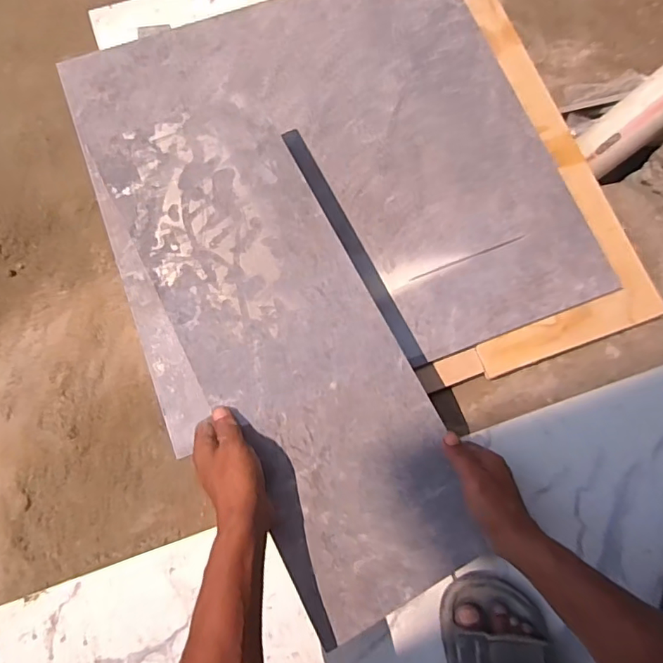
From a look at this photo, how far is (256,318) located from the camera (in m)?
0.56

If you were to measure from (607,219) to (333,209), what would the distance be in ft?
1.24

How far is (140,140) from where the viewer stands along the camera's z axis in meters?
0.62

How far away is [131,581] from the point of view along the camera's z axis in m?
0.59

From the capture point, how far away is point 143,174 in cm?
60.4

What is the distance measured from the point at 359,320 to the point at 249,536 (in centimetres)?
24.8

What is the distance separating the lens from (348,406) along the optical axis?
21.26 inches

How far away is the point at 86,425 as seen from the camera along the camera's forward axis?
0.72 m

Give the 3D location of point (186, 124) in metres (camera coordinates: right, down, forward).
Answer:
(-0.171, -0.246, 0.629)

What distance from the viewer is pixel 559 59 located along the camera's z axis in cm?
104.9

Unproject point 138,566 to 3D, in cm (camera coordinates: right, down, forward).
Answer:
(-21.7, 26.6, 59.0)

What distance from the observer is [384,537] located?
51.3 centimetres

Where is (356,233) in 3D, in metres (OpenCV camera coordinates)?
(0.034, -0.131, 0.693)

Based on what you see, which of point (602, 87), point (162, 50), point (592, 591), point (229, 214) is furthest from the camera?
point (602, 87)

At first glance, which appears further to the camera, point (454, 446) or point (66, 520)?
point (66, 520)

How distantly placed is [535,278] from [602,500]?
0.933ft

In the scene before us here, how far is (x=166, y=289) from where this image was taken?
570 millimetres

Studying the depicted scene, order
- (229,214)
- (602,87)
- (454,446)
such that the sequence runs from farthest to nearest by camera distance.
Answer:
(602,87), (229,214), (454,446)

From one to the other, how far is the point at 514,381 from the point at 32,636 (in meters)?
0.63

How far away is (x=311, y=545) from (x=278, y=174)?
41.3 centimetres

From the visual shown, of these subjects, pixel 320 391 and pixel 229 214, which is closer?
pixel 320 391

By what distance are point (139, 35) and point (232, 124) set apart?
0.32m

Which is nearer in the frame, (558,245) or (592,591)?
(592,591)
